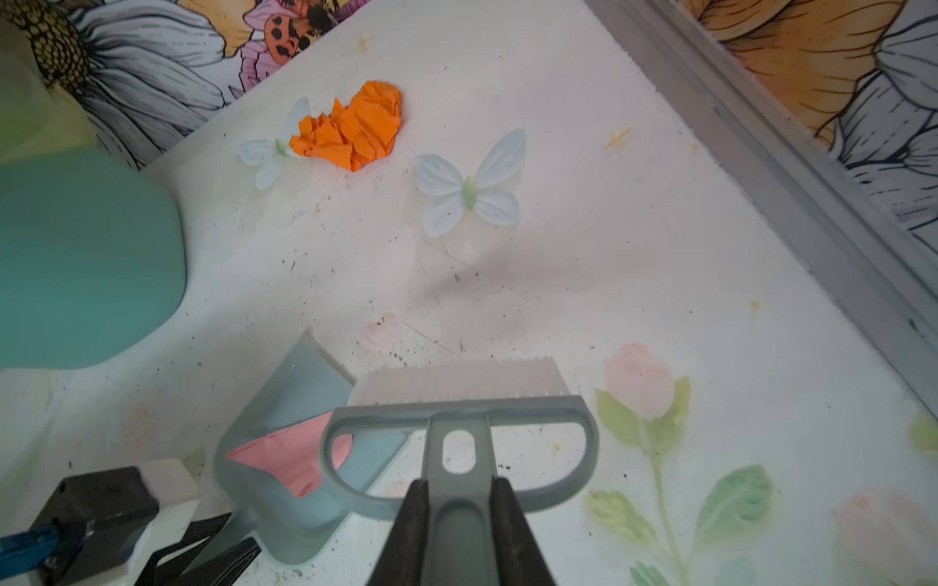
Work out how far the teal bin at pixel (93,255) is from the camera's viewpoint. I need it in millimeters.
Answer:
286
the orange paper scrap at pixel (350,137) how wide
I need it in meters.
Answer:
0.105
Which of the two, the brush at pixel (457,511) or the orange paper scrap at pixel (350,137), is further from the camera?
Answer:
orange paper scrap
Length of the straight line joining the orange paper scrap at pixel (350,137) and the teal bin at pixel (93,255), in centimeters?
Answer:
24.3
